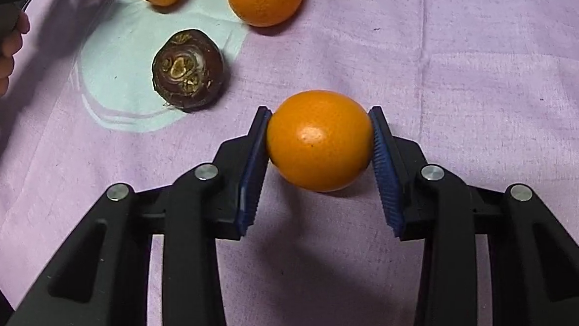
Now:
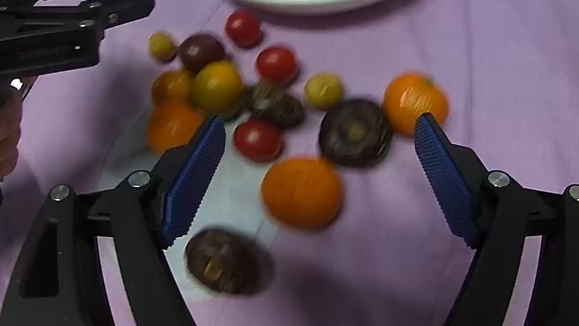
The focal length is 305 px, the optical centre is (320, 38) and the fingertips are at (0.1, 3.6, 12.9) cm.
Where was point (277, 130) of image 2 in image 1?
out of view
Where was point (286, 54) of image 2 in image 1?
out of view
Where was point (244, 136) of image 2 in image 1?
out of view
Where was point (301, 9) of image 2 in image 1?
out of view
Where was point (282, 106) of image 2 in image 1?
out of view
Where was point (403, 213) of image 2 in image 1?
[365, 12]
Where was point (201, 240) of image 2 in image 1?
[169, 44]
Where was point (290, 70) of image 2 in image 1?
out of view
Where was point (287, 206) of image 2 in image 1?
out of view
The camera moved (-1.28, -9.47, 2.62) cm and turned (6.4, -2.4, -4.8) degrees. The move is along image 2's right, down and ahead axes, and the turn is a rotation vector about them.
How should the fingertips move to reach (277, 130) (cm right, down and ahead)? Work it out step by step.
In image 1: out of view, so can't triangulate
Estimated depth ~ 18.2 cm
Right of the camera ~ -2.7 cm
Down from the camera ~ 5.7 cm
From the fingertips = (right, down, depth) - fingertips = (-2.7, 5.7, 18.2) - (0.1, 3.6, 12.9) = (-2.8, 2.1, 5.3) cm
Between the fingers? no
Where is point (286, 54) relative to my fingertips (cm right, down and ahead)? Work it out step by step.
In image 1: out of view, so can't triangulate
Estimated depth ~ 21.6 cm
Right of the camera = (x - centre x) * depth / focal length = (286 - 320) * 21.6 / 305 = -2.4 cm
Down from the camera = (y - centre y) * depth / focal length = (54 - 38) * 21.6 / 305 = 1.1 cm
From the fingertips = (right, down, depth) - fingertips = (-2.4, 1.1, 21.6) - (0.1, 3.6, 12.9) = (-2.5, -2.5, 8.7) cm
Between the fingers? no
